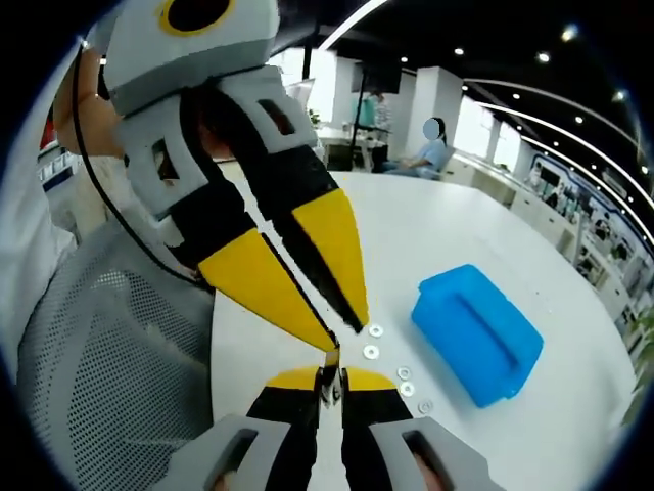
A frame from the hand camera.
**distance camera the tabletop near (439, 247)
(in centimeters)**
39.6 centimeters

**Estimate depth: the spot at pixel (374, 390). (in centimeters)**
7.5 centimeters

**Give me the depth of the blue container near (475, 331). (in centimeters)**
23.2 centimeters

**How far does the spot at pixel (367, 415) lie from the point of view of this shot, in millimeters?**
59 millimeters

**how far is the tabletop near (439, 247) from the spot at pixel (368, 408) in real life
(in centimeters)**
40.1 centimeters

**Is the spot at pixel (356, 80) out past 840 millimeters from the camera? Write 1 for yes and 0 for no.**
1

